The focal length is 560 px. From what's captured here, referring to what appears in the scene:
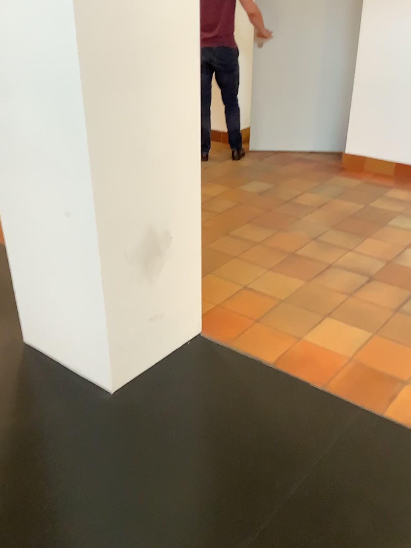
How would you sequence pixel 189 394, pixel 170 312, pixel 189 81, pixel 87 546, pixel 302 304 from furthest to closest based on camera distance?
pixel 302 304, pixel 170 312, pixel 189 394, pixel 189 81, pixel 87 546

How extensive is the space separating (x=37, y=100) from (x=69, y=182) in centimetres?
29

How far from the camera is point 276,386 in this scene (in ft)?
7.73

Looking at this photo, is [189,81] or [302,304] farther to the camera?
[302,304]

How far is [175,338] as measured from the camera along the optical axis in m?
2.58

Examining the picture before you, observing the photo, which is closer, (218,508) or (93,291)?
(218,508)

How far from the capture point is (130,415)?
7.20 feet

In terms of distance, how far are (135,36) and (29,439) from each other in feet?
4.86

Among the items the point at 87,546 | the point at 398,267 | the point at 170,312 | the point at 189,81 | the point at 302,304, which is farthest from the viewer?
the point at 398,267

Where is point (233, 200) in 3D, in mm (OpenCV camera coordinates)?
(210, -541, 4190)

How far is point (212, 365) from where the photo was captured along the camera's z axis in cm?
248

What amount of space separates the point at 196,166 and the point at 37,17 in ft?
2.78

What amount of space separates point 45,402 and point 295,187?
112 inches

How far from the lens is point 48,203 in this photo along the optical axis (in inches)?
82.8

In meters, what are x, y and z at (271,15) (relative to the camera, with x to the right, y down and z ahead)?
(0.57, -2.27, 4.98)

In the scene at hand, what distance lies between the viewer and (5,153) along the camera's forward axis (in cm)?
211

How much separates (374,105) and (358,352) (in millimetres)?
2734

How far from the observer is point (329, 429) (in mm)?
2134

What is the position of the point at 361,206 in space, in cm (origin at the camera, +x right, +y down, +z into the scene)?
(112, -49, 411)

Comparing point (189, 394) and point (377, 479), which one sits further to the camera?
point (189, 394)

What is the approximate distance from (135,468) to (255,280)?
1440 mm

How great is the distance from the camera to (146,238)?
7.25ft

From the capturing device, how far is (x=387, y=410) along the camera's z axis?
2.23m
